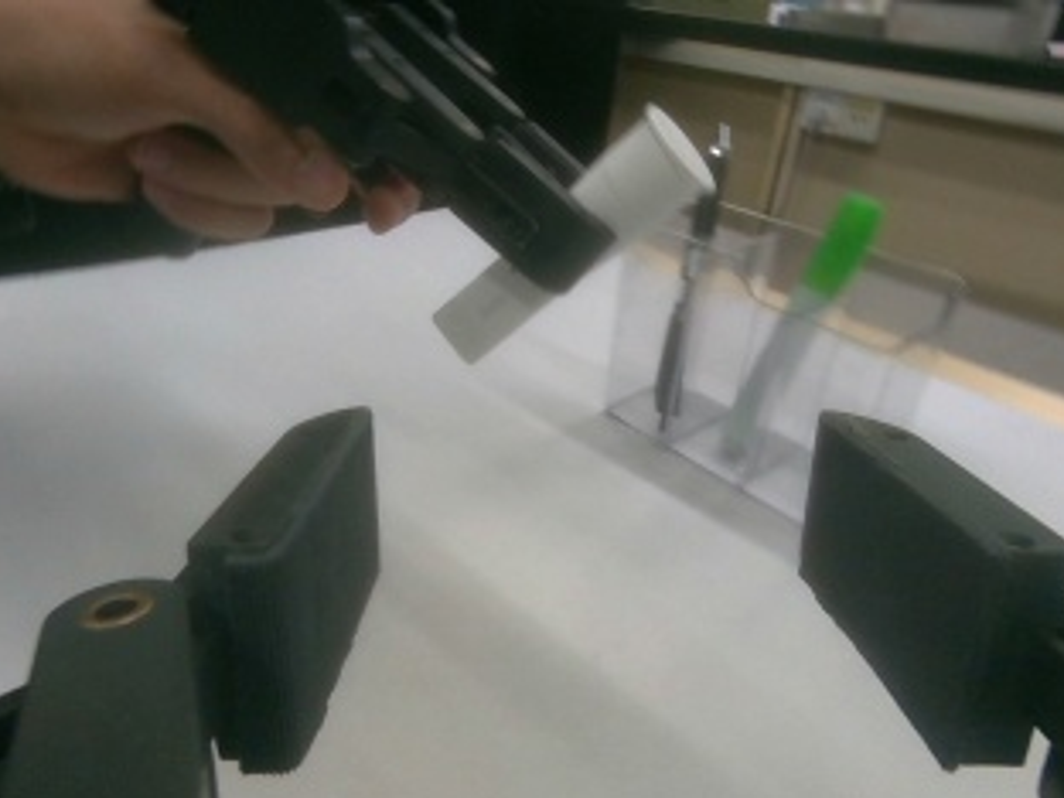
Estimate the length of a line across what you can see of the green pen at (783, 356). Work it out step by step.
Real span ≈ 11.8 cm
Opposite edges: (730, 458), (867, 199)
Span in the image = √((867 − 730)² + (458 − 199)²) = 293 px
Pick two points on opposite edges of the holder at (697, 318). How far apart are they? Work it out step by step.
Real span ≈ 13.1 cm
Opposite edges: (621, 290), (911, 411)
Span in the image = √((911 − 621)² + (411 − 290)²) = 314 px
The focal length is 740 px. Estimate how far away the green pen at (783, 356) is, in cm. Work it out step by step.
Distance = focal length × real span ÷ span in the image = 740 × 11.8 ÷ 293 = 29.8 cm
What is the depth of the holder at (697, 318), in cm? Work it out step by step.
Distance = focal length × real span ÷ span in the image = 740 × 13.1 ÷ 314 = 30.9 cm
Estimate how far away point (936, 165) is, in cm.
150.7
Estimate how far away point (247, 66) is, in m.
0.17
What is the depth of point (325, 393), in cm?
37.2
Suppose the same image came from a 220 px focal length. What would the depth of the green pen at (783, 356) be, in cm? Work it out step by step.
Distance = focal length × real span ÷ span in the image = 220 × 11.8 ÷ 293 = 8.9 cm
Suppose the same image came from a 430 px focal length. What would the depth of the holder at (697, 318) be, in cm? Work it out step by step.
Distance = focal length × real span ÷ span in the image = 430 × 13.1 ÷ 314 = 17.9 cm
